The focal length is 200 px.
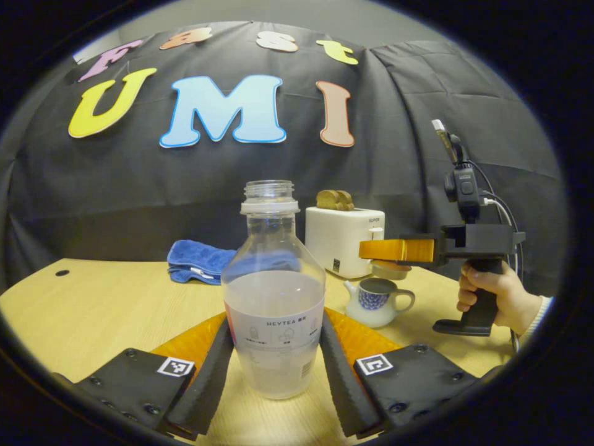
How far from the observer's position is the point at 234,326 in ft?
0.305

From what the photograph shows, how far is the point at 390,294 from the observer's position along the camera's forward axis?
0.230 m

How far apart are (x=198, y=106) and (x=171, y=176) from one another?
0.231 m

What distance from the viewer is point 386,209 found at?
52.2cm

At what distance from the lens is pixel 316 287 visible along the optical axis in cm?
9.8

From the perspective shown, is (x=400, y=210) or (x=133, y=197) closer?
(x=133, y=197)

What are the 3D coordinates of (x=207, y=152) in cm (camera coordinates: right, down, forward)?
(-21.4, -20.2, 42.2)

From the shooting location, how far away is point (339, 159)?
1.738ft

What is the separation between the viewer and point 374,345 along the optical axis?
0.080 meters

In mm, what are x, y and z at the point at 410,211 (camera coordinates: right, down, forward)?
(332, -39, 508)

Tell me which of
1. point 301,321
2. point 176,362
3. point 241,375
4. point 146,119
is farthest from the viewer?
point 146,119

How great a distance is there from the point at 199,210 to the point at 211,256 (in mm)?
131

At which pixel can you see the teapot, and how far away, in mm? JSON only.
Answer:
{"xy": [377, 302], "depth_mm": 232}

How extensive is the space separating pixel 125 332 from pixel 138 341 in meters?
0.035

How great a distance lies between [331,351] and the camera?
8.3 cm

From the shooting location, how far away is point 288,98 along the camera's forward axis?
0.479m

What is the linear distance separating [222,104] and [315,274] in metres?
0.541

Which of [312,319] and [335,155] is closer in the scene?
[312,319]
